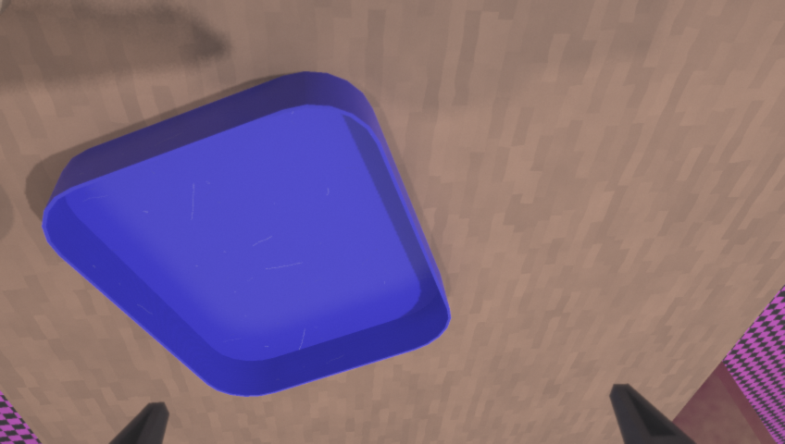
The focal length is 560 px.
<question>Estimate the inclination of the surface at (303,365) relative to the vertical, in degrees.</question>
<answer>0</answer>
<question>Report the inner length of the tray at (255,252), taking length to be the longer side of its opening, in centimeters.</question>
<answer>22.1</answer>
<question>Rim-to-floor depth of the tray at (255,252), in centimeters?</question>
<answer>3.1</answer>
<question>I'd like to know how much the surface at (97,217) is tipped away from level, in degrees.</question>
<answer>0</answer>
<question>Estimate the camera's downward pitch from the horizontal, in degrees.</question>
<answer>46</answer>
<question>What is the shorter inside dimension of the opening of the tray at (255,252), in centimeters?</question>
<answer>18.3</answer>
